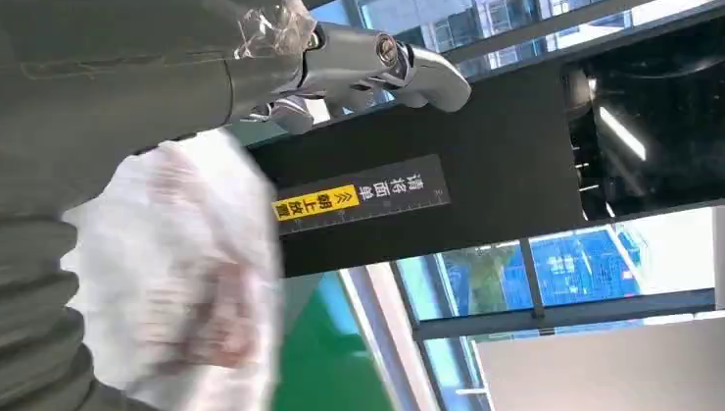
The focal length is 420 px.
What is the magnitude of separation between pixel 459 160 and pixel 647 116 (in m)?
0.142

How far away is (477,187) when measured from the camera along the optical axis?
0.365m

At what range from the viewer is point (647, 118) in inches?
12.29

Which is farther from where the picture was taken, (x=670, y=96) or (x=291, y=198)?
(x=291, y=198)

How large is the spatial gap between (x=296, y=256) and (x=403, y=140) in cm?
17.2

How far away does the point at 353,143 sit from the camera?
37.7cm

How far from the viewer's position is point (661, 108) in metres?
0.308

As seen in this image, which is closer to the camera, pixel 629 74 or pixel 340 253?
pixel 629 74

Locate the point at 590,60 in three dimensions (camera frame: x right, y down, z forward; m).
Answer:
(0.169, -0.107, 0.308)

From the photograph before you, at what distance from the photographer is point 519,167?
347 millimetres

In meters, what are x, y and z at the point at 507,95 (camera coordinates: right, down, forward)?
(0.113, -0.086, 0.327)

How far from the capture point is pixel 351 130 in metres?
0.374

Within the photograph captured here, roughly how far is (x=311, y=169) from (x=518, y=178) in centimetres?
18.6

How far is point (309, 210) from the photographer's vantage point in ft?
1.371

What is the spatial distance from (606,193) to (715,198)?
0.076m

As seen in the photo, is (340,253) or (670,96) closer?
(670,96)

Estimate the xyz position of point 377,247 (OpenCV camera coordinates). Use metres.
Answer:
(0.015, 0.042, 0.418)

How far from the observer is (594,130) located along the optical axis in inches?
12.81

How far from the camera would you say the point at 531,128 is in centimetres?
33.2

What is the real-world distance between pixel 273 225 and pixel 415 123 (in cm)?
18.3

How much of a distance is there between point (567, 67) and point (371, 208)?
200 mm
